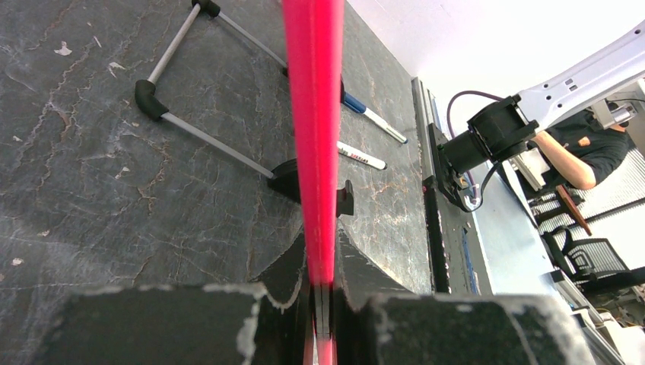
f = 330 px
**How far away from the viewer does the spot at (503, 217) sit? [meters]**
About 0.740 m

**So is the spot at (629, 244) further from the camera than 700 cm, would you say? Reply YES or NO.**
NO

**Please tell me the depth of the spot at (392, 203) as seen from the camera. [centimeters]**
About 37.3 cm

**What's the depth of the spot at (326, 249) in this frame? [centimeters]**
About 6.9 cm

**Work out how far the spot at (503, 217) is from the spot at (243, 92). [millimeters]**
About 677 mm

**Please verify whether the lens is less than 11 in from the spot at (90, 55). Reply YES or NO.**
YES

